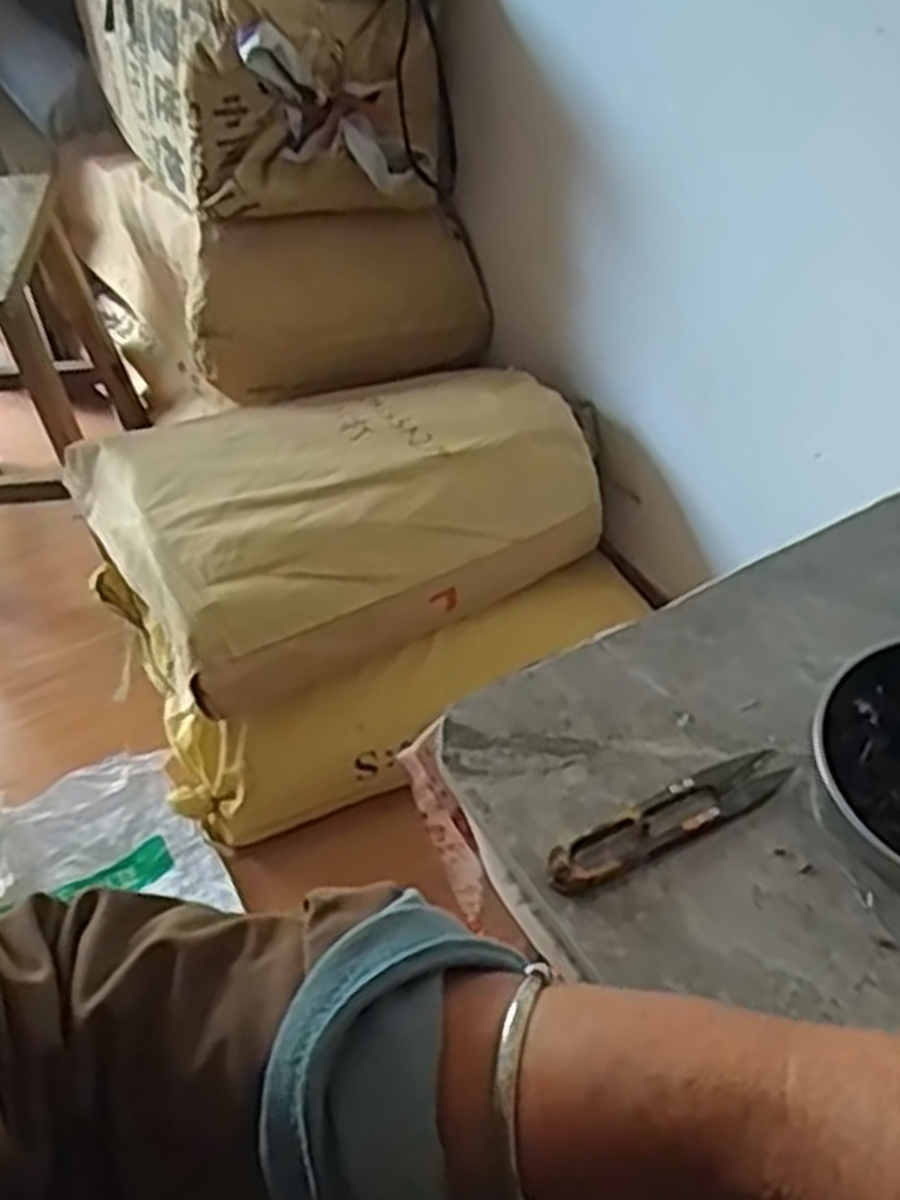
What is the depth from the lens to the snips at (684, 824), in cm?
45.3
